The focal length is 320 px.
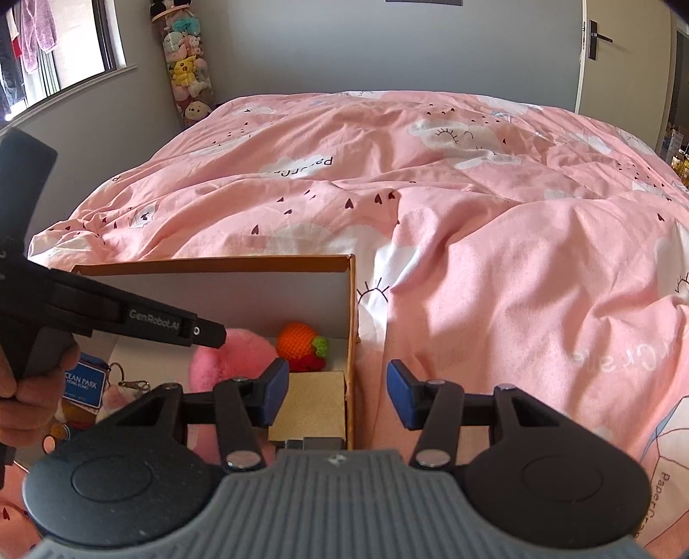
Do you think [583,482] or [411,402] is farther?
[411,402]

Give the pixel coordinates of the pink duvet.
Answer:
[495, 258]

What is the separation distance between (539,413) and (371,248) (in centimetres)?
30.9

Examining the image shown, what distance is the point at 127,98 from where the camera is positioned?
135.1cm

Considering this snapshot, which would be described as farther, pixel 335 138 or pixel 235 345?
pixel 335 138

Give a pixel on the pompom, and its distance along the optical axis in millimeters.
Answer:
(234, 359), 241 millimeters

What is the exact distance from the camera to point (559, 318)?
21.3 cm

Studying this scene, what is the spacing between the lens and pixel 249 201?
44.9 cm

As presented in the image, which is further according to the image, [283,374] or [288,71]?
[288,71]

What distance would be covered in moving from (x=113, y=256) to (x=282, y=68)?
5.963 ft

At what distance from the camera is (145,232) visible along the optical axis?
43.7 cm

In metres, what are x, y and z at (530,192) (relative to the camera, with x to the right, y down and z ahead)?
(0.339, -0.173, 0.478)

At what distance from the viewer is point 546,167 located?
0.562 m

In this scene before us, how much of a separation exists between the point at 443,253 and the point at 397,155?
13.52 inches

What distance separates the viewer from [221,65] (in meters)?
1.681

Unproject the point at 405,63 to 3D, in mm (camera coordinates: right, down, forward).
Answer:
(395, -1325, 1520)

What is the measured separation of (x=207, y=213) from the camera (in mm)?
440

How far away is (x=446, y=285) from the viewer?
0.306m

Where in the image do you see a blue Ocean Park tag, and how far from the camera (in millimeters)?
(84, 380), 217 millimeters

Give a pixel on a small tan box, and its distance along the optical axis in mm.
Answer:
(314, 402), 238 mm

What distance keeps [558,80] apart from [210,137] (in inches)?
75.94
